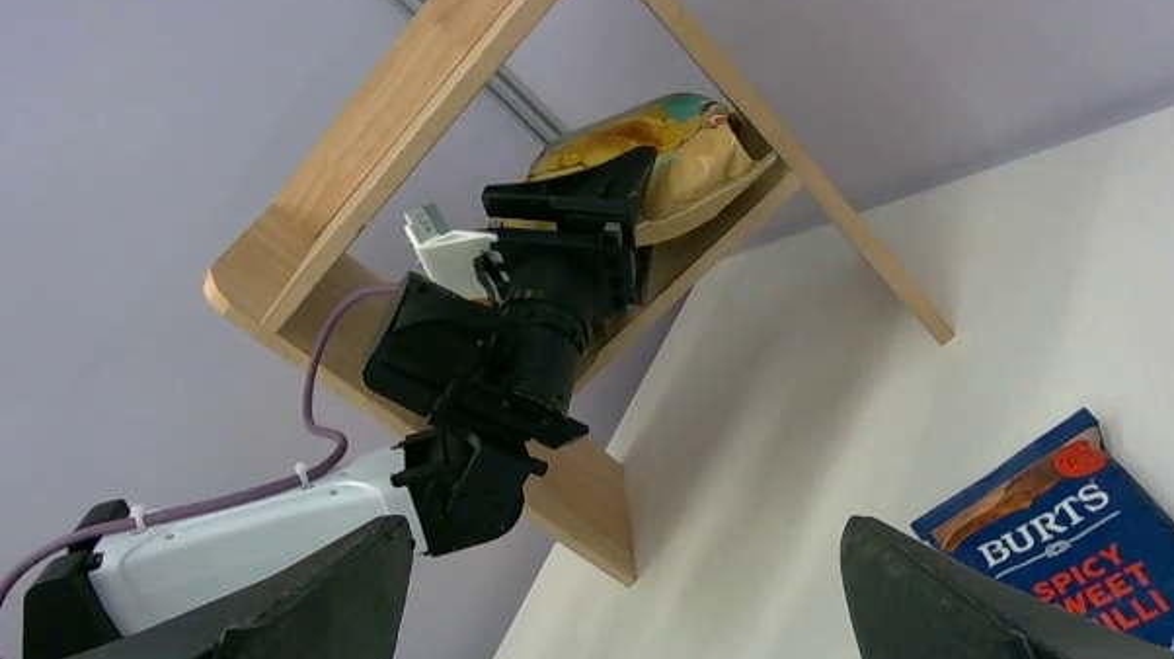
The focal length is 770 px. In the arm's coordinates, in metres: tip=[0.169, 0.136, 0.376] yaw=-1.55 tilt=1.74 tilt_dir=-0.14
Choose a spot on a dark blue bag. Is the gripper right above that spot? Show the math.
Dark blue bag: at (1059, 523)
Where the gripper would land: below the image
Error right in the image ≈ 0.035 m
Error up in the image ≈ 0.225 m
Image right, in the arm's axes = (cos(yaw), sin(yaw)) = (cos(-1.55), sin(-1.55)) = (0.021, -1.000)
Image up, in the arm's axes = (-sin(yaw), cos(yaw)) = (1.000, 0.021)
Move = error right × image right + error up × image up = 0.035 × (0.021, -1.000) + 0.225 × (1.000, 0.021) = (0.226, -0.030) m
Target = tip + move = (0.169, 0.136) + (0.226, -0.030) = (0.395, 0.106) m
Length of the move = √(0.226² + (-0.030)²) = 0.228 m
Lined up (within 0.02 m)? 0.228 ≥ 0.02, so no
